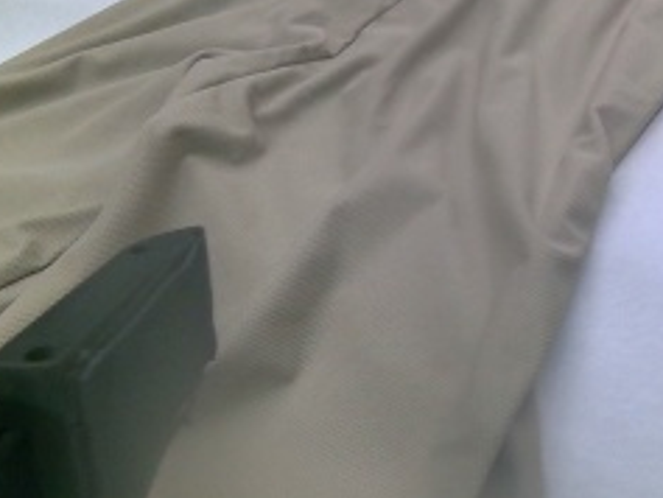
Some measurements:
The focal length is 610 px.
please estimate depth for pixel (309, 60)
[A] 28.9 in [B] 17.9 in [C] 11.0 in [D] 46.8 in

C

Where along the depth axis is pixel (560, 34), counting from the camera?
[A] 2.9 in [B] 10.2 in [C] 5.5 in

B

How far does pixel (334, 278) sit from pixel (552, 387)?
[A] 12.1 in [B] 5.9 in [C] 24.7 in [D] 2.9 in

D

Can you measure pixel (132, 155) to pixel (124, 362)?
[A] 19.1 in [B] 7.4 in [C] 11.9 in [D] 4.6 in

B

